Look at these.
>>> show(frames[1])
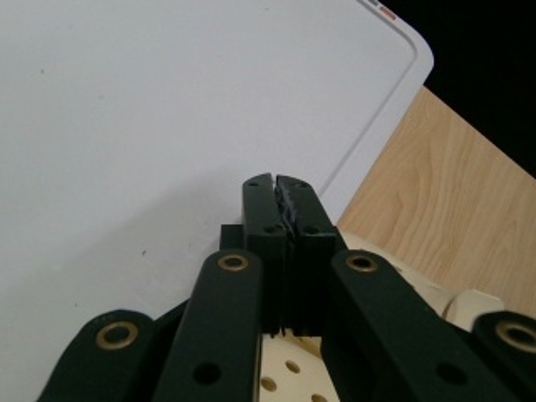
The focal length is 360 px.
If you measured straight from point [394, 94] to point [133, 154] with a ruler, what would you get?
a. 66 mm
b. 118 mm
b.
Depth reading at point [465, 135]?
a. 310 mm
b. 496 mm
b.
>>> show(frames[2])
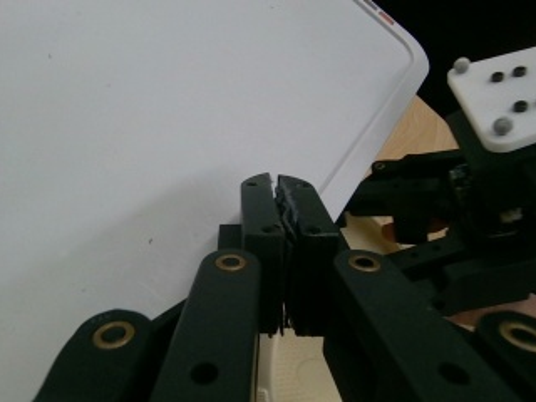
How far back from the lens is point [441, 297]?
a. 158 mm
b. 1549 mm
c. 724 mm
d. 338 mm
a.
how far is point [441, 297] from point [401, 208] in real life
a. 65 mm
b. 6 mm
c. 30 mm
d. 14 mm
a.
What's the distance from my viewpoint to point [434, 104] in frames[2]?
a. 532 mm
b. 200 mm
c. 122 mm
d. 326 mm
a.
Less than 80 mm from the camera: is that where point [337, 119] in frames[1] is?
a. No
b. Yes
a.
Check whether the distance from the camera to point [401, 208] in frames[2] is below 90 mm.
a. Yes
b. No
b.
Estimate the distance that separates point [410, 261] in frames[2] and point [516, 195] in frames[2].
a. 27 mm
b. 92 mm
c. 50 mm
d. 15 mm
c.
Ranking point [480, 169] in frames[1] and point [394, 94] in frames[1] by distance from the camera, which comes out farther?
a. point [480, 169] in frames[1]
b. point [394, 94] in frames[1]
a.
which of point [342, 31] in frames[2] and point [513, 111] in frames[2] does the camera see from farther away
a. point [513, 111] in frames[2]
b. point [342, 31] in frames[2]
b.
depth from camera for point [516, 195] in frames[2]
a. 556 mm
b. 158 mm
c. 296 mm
b.
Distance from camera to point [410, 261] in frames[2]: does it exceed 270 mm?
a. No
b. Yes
a.
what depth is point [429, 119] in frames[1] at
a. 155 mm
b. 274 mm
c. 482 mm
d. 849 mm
c.
